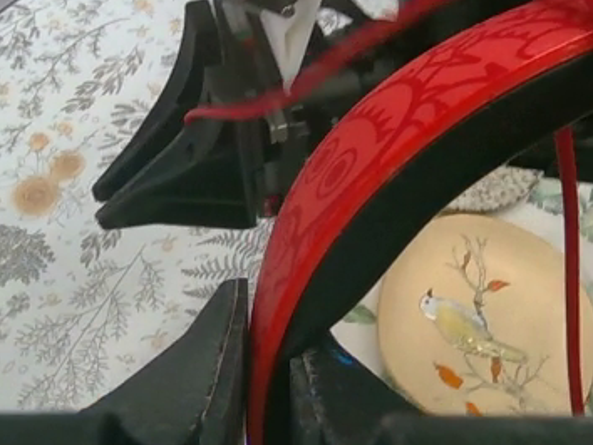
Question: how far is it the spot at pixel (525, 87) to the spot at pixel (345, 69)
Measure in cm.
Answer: ~18.6cm

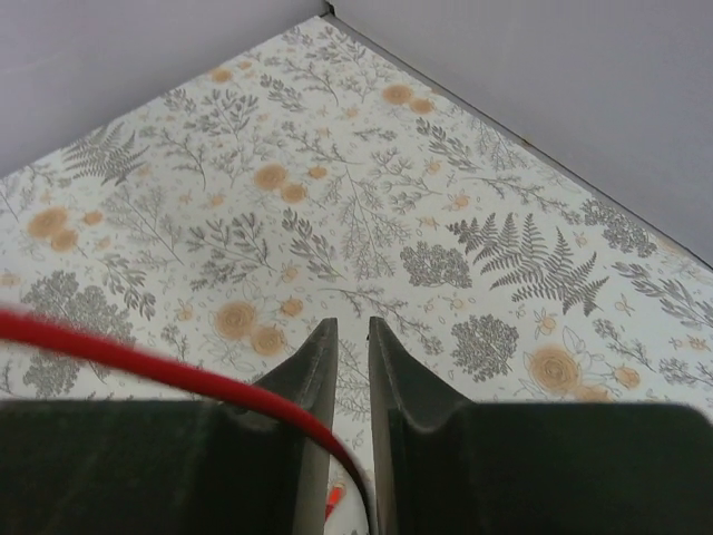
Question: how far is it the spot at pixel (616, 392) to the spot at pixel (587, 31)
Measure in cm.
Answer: ~32.0cm

